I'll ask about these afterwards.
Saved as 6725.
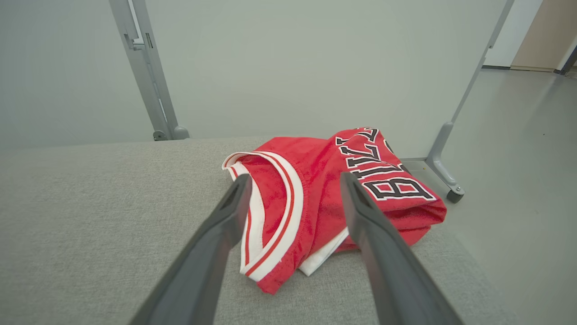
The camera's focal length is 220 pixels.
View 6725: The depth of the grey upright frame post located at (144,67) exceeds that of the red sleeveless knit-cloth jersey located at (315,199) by 0.296 m.
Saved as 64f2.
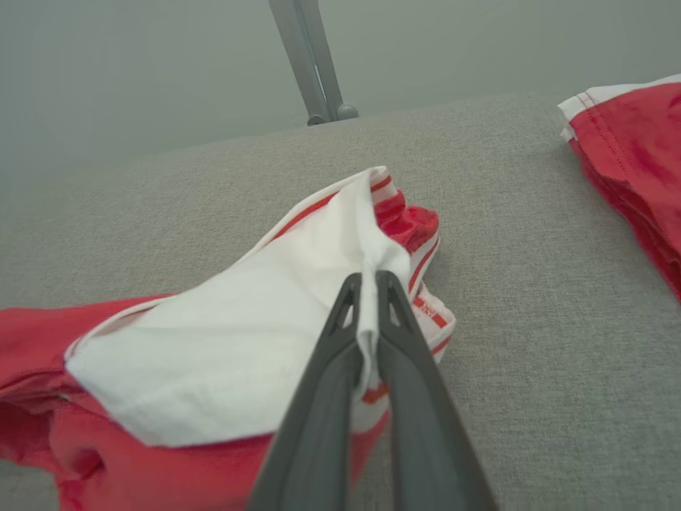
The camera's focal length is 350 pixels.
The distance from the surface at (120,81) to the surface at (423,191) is 0.623 m.
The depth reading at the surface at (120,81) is 0.606 m.
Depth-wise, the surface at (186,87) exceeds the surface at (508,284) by 0.423 m.
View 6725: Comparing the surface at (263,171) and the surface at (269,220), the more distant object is the surface at (263,171).
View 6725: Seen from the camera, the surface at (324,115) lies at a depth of 0.709 m.
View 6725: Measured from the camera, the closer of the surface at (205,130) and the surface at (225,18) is the surface at (225,18).
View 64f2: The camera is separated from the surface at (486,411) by 0.152 m.
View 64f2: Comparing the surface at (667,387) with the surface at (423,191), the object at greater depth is the surface at (423,191).
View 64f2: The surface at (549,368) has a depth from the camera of 0.156 m.
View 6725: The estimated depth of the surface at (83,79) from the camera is 0.521 m.
